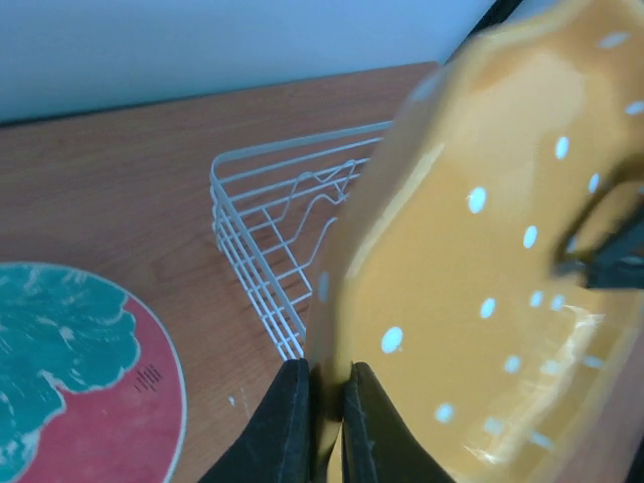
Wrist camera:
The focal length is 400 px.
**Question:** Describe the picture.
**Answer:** A black gripper holds a yellow plate with pale spots near a white wire rack, with a pink and teal plate to the left on a brown wooden surface.

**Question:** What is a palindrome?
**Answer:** A palindrome is a word or phrase that reads the same forwards and backwards.

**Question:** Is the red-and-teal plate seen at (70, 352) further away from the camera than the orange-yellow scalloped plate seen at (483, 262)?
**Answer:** Yes.

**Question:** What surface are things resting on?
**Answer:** a brown wooden tabletop

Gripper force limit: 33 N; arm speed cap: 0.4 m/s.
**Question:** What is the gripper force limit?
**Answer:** 33 N

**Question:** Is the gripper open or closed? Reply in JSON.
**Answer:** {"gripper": "closed"}

